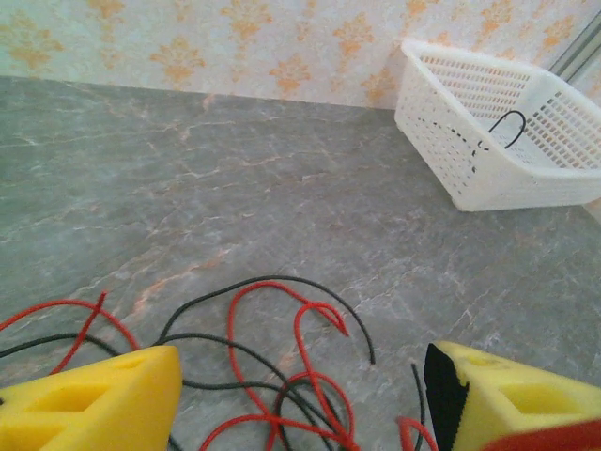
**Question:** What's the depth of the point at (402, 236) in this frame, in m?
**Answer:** The depth is 0.399 m.

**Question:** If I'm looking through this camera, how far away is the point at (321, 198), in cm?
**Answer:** About 39.9 cm.

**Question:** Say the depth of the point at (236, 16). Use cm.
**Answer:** Somewhere near 40.5 cm.

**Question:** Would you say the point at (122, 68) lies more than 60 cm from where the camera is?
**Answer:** No

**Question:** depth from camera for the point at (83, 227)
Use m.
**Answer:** That's 0.289 m.

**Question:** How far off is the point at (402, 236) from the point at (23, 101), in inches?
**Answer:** Roughly 15.9 in in a straight line.

